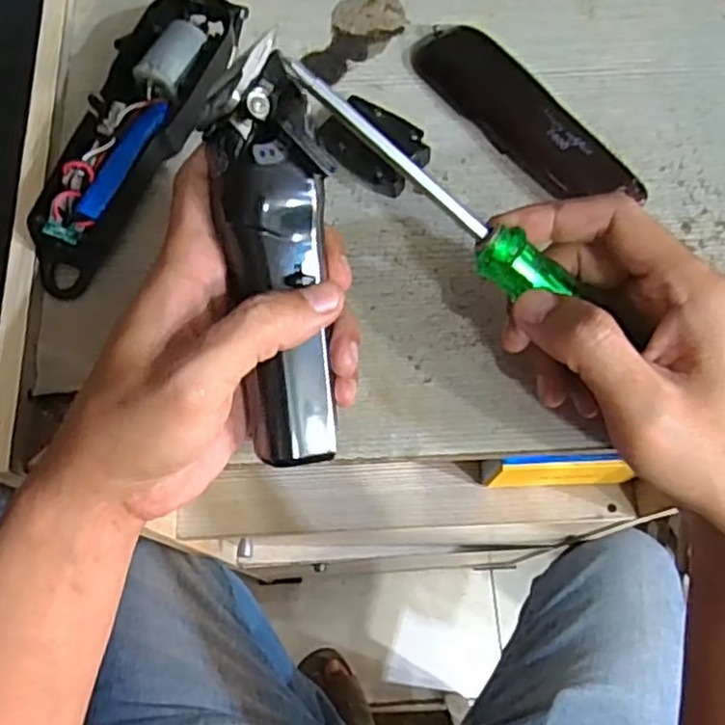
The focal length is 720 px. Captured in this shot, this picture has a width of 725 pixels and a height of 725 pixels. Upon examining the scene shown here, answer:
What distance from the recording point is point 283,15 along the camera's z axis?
402 millimetres

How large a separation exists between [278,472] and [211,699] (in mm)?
192

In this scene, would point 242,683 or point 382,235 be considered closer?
point 382,235

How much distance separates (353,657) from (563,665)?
0.547 m

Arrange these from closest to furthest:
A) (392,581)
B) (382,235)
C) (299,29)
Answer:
(382,235) < (299,29) < (392,581)

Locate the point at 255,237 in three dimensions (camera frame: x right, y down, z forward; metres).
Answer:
(-0.042, -0.049, 0.281)

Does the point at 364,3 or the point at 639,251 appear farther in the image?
the point at 364,3

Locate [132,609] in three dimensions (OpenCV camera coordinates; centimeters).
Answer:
(-19.6, 21.1, 61.0)

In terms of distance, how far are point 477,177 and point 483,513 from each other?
0.301m

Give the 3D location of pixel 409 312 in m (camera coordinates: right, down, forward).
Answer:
(0.023, -0.024, 0.345)

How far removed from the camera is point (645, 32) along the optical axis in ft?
1.303

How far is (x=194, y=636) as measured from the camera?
0.614m

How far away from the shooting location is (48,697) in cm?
30.0

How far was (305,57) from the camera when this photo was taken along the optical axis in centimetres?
39.3

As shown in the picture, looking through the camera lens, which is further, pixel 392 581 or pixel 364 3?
pixel 392 581

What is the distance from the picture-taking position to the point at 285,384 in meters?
0.293

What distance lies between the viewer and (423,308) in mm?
346

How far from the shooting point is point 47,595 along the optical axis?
0.287m

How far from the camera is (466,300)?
1.135ft

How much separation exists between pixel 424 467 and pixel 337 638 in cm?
63.5

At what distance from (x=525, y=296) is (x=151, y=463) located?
0.504 ft

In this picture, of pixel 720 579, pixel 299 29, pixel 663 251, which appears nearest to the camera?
pixel 663 251

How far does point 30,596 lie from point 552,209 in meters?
0.257
